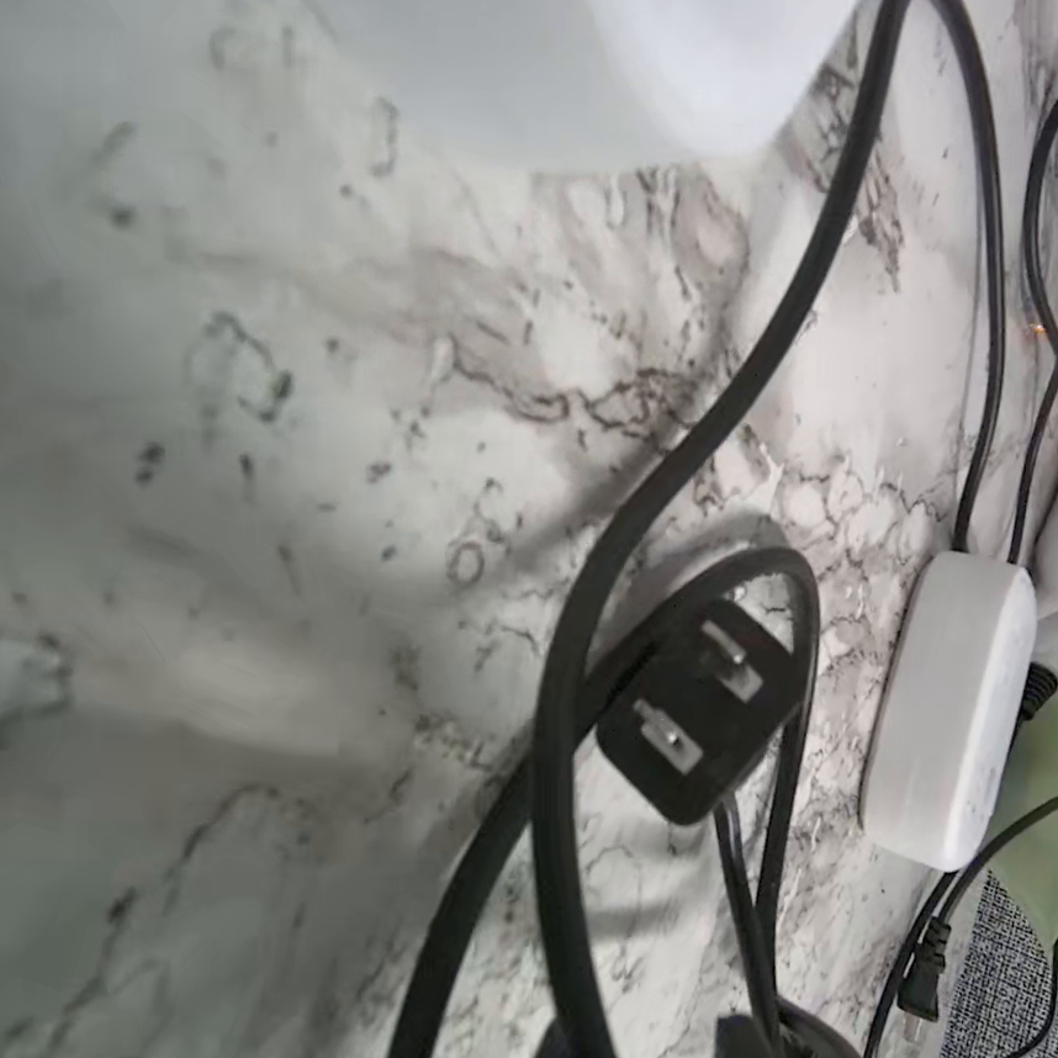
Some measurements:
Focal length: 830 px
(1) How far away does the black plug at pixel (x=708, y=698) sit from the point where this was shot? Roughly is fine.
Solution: Approximately 11 centimetres.
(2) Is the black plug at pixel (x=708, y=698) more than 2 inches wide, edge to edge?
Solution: No
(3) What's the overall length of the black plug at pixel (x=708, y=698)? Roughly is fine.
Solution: Roughly 3 centimetres at its longest.
